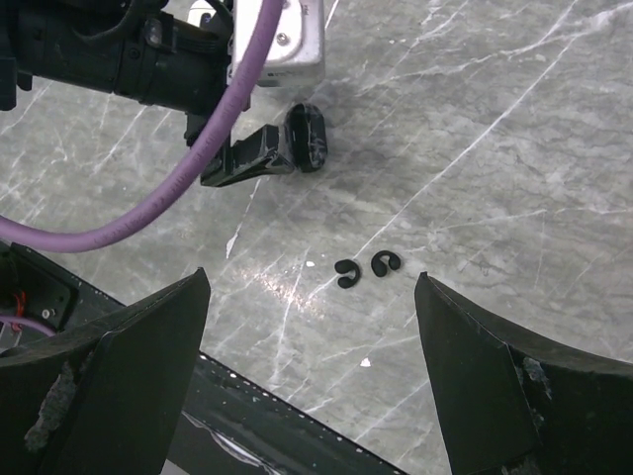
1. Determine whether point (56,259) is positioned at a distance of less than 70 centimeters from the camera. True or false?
True
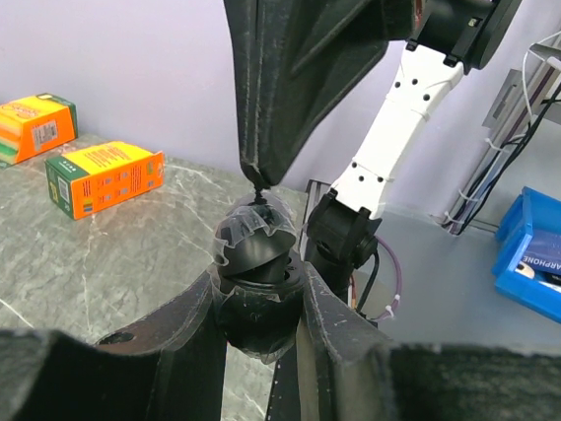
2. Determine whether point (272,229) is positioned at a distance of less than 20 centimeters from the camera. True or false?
True
